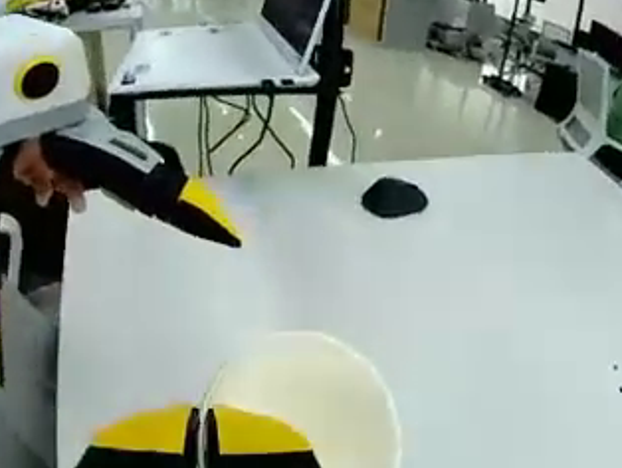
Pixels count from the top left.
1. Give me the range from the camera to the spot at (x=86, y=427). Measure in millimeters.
About 275 millimeters from the camera.
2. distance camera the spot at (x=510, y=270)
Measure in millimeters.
About 534 millimeters.
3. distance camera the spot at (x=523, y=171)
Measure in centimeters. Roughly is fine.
Roughly 79 centimeters.
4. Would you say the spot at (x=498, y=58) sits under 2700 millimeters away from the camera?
no
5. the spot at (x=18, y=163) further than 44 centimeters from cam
no
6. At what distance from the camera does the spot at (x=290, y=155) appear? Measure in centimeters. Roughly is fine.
I'd estimate 212 centimeters.
